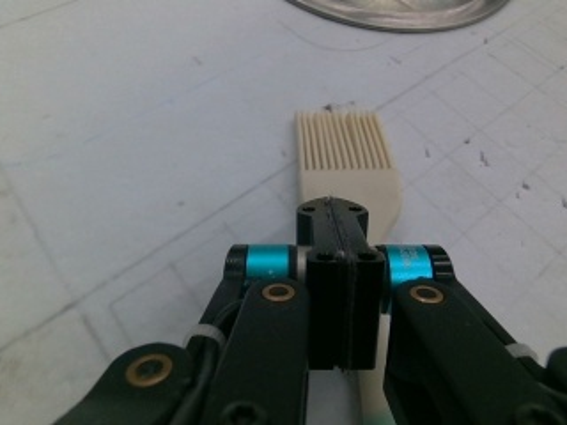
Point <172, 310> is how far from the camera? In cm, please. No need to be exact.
Point <172, 310> sits about 11 cm away.

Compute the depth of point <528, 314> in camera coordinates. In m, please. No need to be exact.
It's 0.11 m away.

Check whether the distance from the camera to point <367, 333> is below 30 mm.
no

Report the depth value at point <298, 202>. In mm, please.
The depth is 123 mm.

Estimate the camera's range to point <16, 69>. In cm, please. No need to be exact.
Maybe 15 cm.

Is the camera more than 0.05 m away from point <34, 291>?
yes

